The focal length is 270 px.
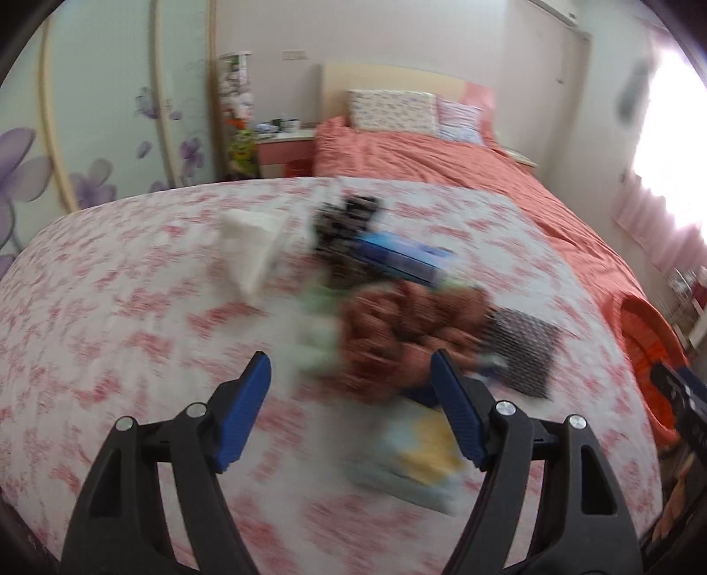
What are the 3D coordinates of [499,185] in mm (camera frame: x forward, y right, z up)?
(1205, 774, 544)

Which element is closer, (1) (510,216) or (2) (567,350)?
(2) (567,350)

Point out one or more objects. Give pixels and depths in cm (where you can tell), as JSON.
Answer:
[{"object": "pink-flowered cloth", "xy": [110, 309]}, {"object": "white crumpled tissue", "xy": [251, 243], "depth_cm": 21.8}, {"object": "yellow-and-blue packet", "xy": [423, 455], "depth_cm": 12.2}, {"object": "pink nightstand", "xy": [283, 150], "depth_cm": 167.4}, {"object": "red-brown wrapper", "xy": [397, 327], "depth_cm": 16.0}, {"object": "black patterned packet", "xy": [522, 354], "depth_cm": 19.5}]

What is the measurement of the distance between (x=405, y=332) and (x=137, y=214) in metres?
0.463

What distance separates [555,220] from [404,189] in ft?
3.512

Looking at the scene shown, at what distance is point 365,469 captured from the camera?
0.127 meters

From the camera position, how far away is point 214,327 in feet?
0.662

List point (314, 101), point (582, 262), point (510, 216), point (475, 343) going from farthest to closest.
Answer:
point (314, 101) > point (582, 262) > point (510, 216) > point (475, 343)

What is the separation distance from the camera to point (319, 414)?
16.1 cm

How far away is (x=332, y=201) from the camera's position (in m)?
0.357

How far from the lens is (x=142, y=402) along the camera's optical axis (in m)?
0.145

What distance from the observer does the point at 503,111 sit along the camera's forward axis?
6.038ft

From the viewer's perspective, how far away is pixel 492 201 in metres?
0.413

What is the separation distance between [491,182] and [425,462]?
4.841 ft

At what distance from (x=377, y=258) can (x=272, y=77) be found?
7.131 ft

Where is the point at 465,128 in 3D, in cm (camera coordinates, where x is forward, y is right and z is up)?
(174.1, 89.9, 127.3)

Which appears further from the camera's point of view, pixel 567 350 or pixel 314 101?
pixel 314 101

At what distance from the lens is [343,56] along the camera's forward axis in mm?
1499
